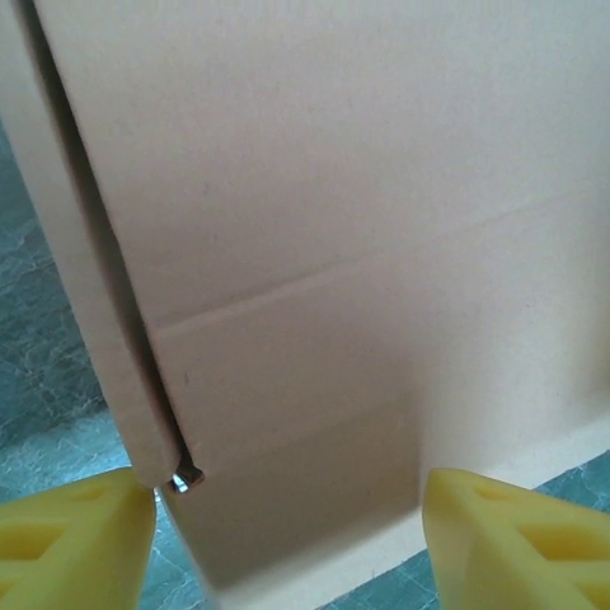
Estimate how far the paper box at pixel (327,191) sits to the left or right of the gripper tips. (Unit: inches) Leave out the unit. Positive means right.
0.2
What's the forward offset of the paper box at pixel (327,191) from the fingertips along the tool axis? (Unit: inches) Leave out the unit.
0.3
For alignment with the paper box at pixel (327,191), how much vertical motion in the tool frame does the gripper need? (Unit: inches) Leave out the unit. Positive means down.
-2.2
